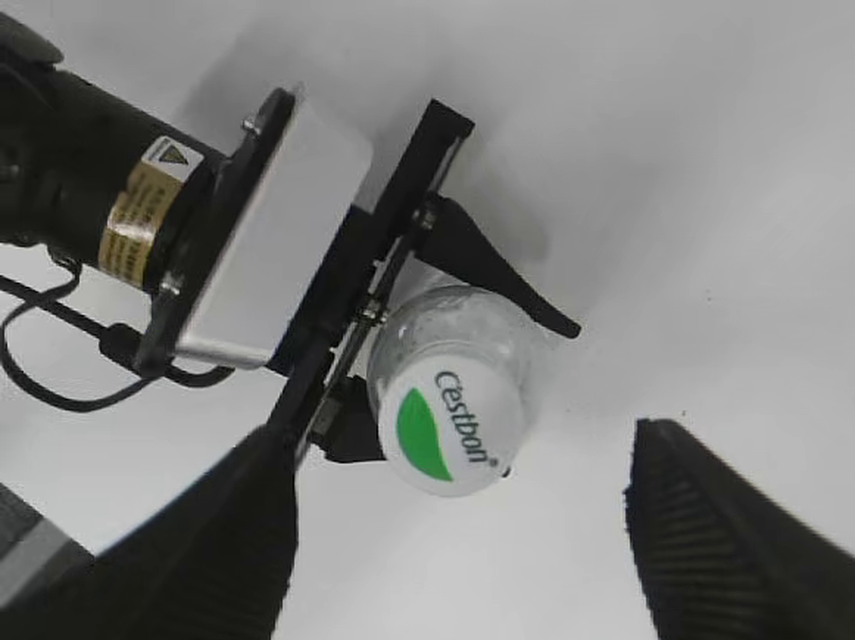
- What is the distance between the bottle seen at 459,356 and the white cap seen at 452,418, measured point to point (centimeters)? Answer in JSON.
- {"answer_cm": 1.4}
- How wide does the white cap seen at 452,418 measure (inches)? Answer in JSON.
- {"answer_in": 1.3}
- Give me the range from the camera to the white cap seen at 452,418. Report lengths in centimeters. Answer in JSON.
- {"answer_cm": 15.8}
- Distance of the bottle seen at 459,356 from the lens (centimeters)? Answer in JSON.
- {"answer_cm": 16.0}
